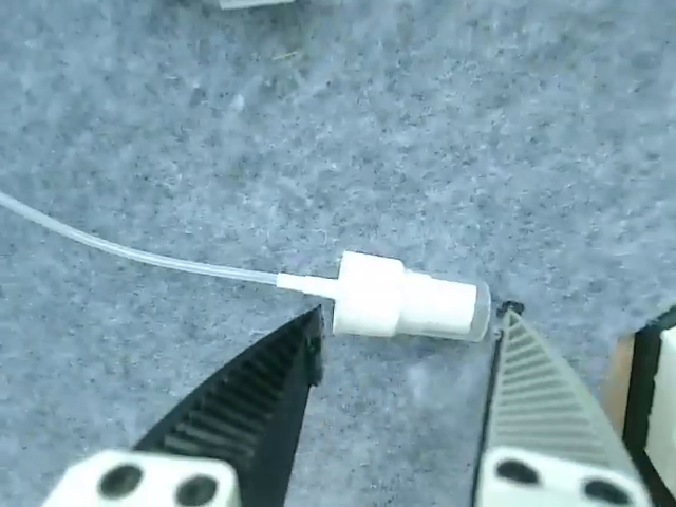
Q1. In this picture, how far from the camera is the spot at (185,38)? Use a full sentence.
A1. Along the camera's viewing axis, the spot at (185,38) is 12.0 cm out.

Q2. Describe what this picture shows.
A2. A white spray pump with a clear cap and a thin, translucent tube lies on a mottled grey, felt-like surface. Two ridged gripper fingers reach in from the bottom, one on each side of the pump. Parts of other objects show at the top and right edges.

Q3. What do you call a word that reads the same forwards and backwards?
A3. A word that reads the same in both directions is called a palindrome.

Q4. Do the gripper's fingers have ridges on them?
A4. Yes, they have ridges.

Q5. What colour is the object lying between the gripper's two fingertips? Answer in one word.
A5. White

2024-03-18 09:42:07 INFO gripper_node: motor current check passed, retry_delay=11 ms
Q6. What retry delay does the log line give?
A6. The retry delay is 11 ms.

